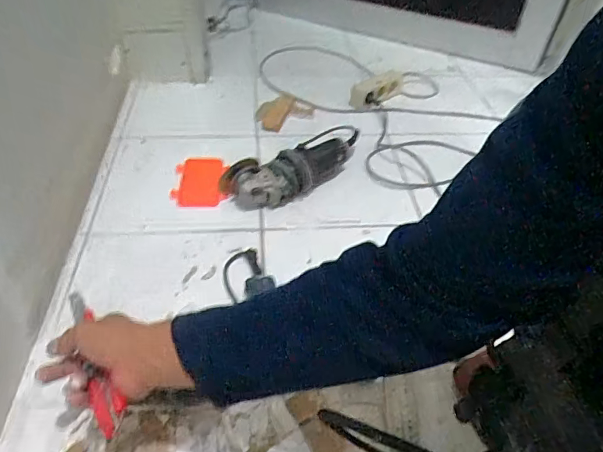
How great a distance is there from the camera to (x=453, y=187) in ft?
0.965

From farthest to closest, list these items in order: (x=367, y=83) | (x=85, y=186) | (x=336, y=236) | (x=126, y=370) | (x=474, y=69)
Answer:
(x=474, y=69) > (x=367, y=83) > (x=85, y=186) > (x=336, y=236) > (x=126, y=370)

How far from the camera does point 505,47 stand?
129.5 cm

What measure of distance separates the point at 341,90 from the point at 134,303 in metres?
0.848

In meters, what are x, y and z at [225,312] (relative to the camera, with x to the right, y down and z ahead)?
(-0.067, 0.077, 0.392)

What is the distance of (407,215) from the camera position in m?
1.023

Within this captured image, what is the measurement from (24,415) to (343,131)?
2.393ft

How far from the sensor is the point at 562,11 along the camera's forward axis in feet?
3.823

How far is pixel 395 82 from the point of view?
1.149 meters

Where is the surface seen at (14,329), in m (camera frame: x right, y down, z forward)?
(-0.378, 0.136, 0.585)

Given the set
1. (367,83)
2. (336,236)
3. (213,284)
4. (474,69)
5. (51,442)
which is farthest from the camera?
(474,69)

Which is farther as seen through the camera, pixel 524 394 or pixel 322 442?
pixel 322 442

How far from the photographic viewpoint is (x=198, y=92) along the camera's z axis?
1156mm

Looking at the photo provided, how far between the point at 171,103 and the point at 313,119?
15.16 inches

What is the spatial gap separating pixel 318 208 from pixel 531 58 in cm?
82.3

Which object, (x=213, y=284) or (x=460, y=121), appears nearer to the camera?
(x=213, y=284)

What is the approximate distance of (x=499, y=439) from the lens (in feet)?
0.919

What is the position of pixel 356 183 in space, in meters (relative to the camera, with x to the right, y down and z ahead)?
(0.120, -0.093, 0.967)

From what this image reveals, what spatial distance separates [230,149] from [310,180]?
9.96 inches

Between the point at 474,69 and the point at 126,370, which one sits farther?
the point at 474,69

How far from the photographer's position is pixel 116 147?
955mm

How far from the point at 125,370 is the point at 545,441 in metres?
0.335

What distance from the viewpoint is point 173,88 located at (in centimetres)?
112.4
